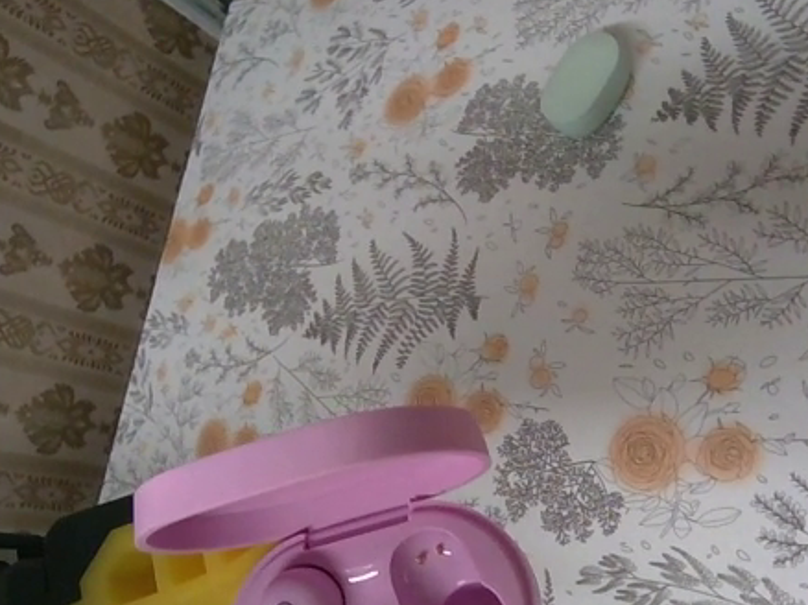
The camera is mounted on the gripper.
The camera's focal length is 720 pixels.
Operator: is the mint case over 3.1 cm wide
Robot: Yep.
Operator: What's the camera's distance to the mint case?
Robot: 41.7 cm.
